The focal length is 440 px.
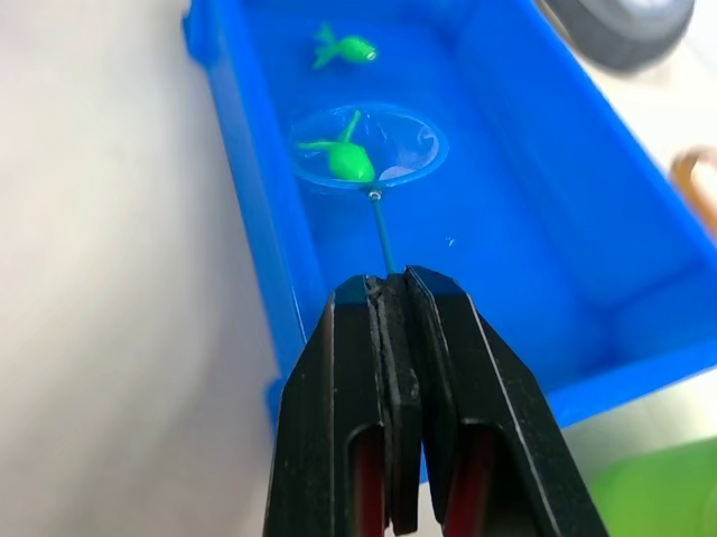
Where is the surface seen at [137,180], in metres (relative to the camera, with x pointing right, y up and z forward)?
(-0.102, 0.039, 0.202)

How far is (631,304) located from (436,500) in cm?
19.4

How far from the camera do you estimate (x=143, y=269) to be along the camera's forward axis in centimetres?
18.4

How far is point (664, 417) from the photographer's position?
211 millimetres

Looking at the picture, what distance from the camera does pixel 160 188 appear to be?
0.204m

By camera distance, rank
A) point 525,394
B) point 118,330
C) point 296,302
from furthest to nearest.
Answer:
1. point 118,330
2. point 296,302
3. point 525,394

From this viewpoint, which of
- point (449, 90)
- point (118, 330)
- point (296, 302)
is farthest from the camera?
point (449, 90)

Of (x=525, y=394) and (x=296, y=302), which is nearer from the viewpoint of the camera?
(x=525, y=394)

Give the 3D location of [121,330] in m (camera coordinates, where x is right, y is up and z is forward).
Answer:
(-0.092, -0.025, 0.170)

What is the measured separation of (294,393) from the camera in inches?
2.40

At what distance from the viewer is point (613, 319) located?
0.725 feet

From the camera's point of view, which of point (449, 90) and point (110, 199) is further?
point (449, 90)

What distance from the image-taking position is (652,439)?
20.4 cm

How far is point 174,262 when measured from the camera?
18.9 cm

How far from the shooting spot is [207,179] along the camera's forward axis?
8.33 inches

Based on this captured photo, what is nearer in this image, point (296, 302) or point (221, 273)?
point (296, 302)

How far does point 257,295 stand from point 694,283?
19.3 cm

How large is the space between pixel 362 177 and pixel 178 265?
0.088 meters

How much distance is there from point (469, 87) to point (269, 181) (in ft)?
0.636

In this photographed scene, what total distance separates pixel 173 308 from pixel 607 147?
0.716 feet

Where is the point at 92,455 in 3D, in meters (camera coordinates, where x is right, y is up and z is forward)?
(-0.090, -0.065, 0.148)

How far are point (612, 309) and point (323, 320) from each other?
20.2 cm

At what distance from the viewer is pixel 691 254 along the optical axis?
0.192m
